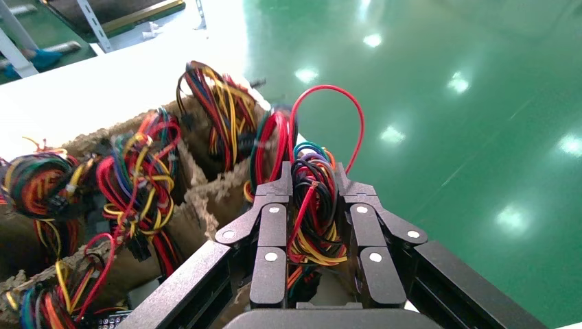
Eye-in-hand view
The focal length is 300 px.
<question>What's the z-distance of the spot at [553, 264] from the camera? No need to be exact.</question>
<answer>1.1 metres</answer>
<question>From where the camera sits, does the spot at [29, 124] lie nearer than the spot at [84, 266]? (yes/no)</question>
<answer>no</answer>
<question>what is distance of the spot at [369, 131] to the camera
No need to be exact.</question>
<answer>1.6 metres</answer>
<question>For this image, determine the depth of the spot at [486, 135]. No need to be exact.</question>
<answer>1.6 metres</answer>
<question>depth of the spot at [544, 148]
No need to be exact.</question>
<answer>1.5 metres</answer>
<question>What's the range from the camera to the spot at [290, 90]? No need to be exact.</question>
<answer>1.8 metres</answer>
